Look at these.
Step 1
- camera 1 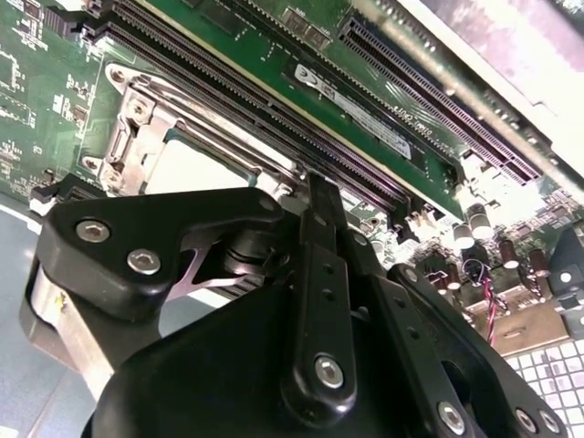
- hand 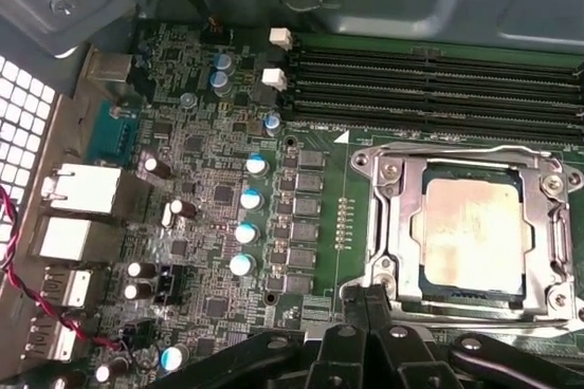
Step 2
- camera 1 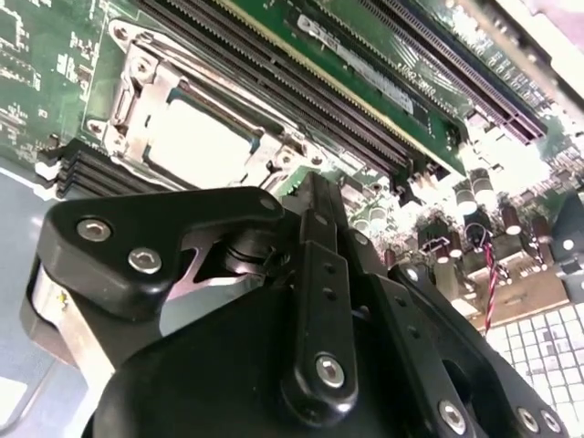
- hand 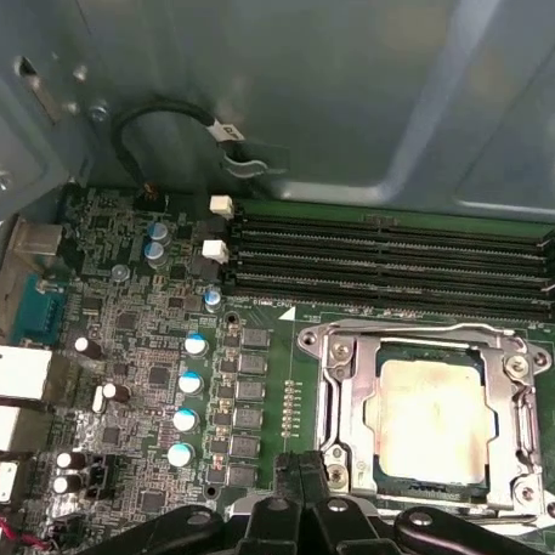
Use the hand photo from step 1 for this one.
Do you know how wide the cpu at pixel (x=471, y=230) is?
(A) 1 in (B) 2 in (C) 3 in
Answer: B
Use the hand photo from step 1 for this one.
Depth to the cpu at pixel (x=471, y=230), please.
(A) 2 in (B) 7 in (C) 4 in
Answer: B
